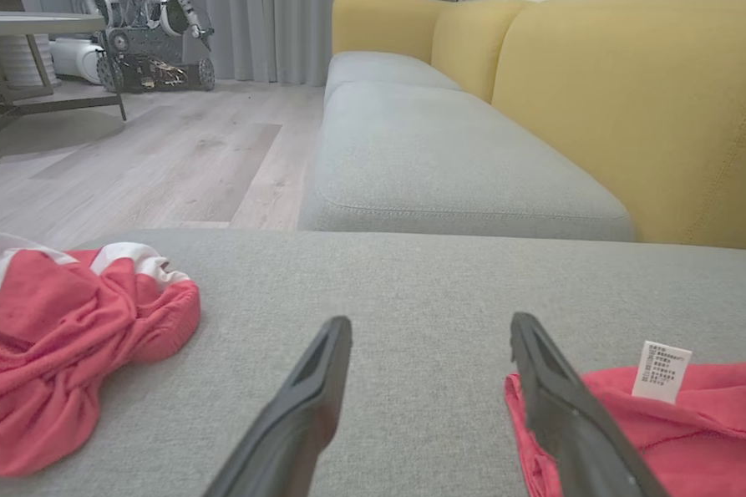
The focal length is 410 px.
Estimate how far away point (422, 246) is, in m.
0.43
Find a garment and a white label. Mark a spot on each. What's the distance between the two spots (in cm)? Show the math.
Garment: pixel (25, 318), depth ≈ 20.9 cm
White label: pixel (664, 360), depth ≈ 21.8 cm
Difference in the image plane ≈ 34.5 cm
Depth difference = 21.8 − 20.9 = 0.9 cm
Total distance = √(difference in the image plane² + depth difference²) = √(34.5² + 0.9²) = 34.5 cm
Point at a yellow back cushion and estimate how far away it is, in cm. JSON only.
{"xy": [716, 99], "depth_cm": 59.9}
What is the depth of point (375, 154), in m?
0.71
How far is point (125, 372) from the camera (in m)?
0.24
